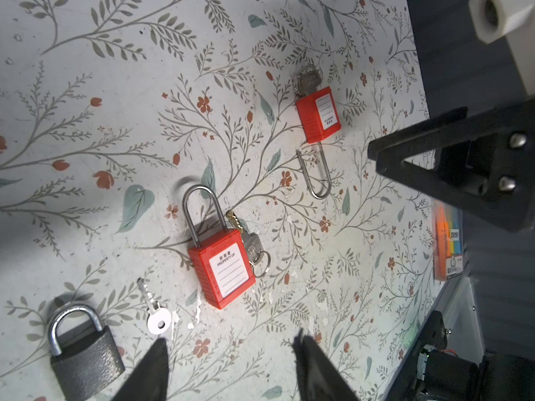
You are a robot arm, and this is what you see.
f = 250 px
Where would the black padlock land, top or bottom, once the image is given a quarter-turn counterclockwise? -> bottom
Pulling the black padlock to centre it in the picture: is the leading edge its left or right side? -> right
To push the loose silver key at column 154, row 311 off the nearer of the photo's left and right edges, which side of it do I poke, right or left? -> right
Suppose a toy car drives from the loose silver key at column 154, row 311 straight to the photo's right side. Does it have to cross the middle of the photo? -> yes
